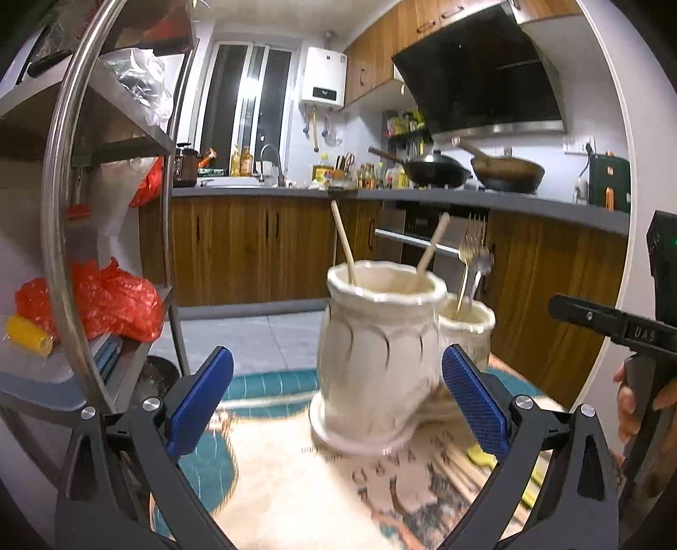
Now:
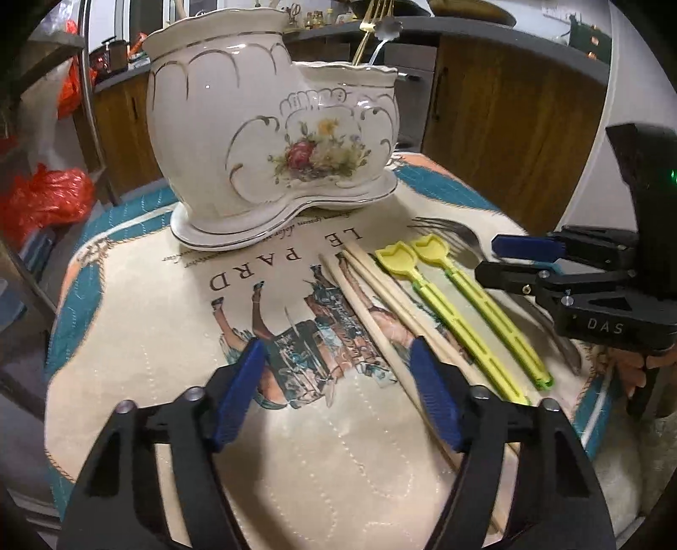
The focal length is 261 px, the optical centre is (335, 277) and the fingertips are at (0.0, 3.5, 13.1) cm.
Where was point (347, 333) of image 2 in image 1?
[456, 506]
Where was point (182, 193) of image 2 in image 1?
[345, 414]
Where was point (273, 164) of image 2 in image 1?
[419, 403]
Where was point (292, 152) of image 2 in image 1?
[430, 393]
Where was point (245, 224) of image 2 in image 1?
[383, 438]
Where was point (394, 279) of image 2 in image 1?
[481, 467]
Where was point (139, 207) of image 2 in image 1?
[261, 389]
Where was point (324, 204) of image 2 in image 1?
[431, 418]
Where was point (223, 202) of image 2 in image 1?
[378, 427]
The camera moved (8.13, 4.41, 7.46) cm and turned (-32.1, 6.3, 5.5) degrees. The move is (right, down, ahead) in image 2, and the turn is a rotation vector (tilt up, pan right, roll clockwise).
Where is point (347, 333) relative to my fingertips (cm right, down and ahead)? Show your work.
Same point in image 1: (456, 506)
Lens distortion: too large to triangulate
Depth ≈ 13.3 cm
Right of the camera = (x − centre x) × depth / focal length = (347 − 335) × 13.3 / 261 = 0.6 cm
Down from the camera = (y − centre y) × depth / focal length = (333 − 277) × 13.3 / 261 = 2.9 cm
From the fingertips = (right, down, depth) − fingertips = (0.6, 2.9, 13.3) − (0.0, 3.5, 13.1) = (0.6, -0.6, 0.2) cm
Would closing now pinch that exact spot? yes
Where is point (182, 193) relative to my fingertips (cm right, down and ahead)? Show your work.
Same point in image 1: (345, 414)
Lens distortion: too large to triangulate
Depth ≈ 13.0 cm
Right of the camera ≈ -9.1 cm
Down from the camera ≈ -5.0 cm
From the fingertips = (right, down, depth) − fingertips = (-9.1, -5.0, 13.0) − (0.0, 3.5, 13.1) = (-9.1, -8.5, -0.1) cm
Would closing now pinch that exact spot? no
